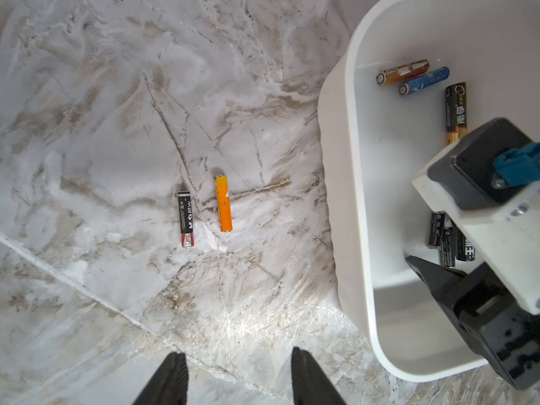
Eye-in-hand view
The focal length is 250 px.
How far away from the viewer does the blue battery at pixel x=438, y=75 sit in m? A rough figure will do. Roughly 0.22 m
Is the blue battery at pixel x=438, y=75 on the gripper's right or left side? Right
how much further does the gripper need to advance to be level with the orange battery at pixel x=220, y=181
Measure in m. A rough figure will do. Roughly 0.13 m
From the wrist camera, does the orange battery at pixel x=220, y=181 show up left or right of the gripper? Left
